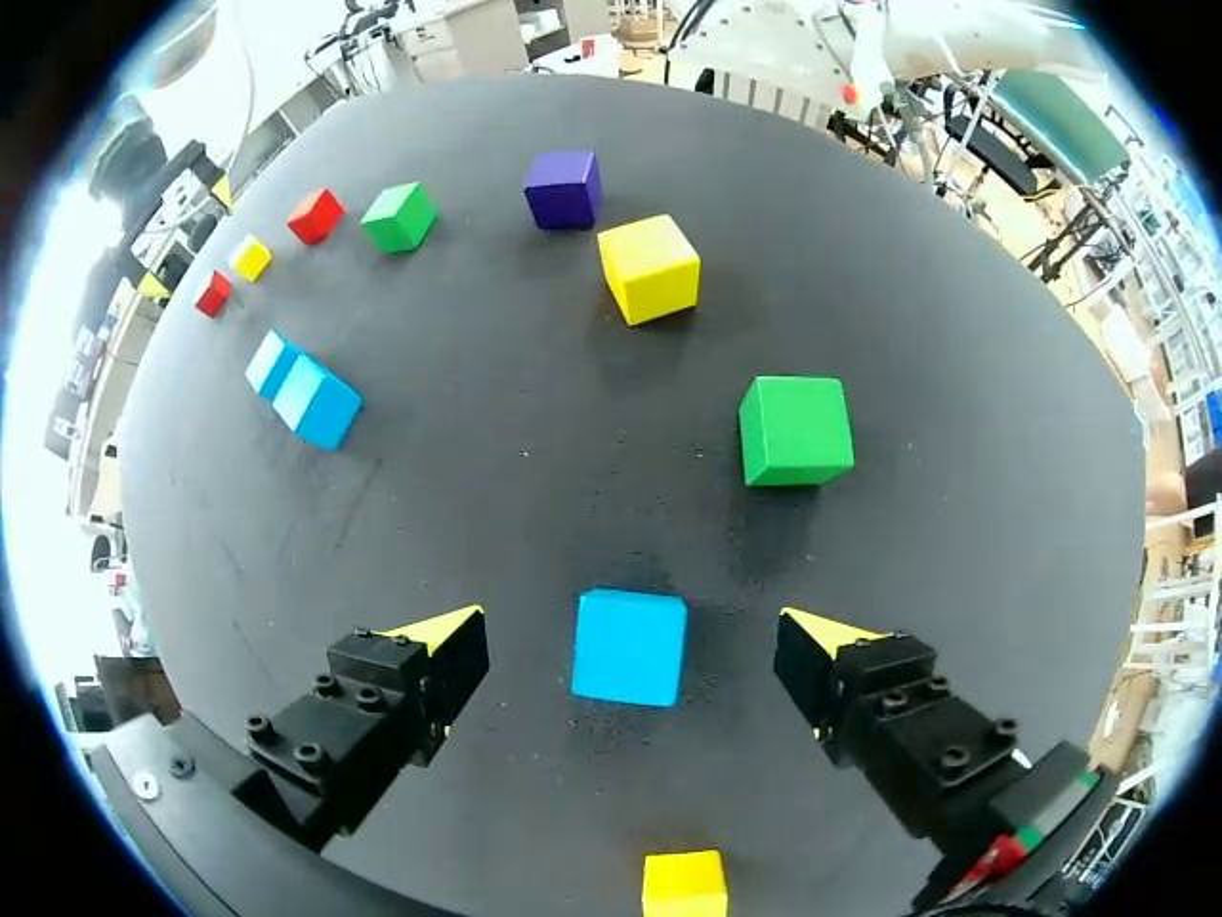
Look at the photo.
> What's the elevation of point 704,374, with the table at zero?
Its height is 0.0 in.
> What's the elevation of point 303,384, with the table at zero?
Its height is 1.2 in.
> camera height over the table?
It's 5.7 in up.
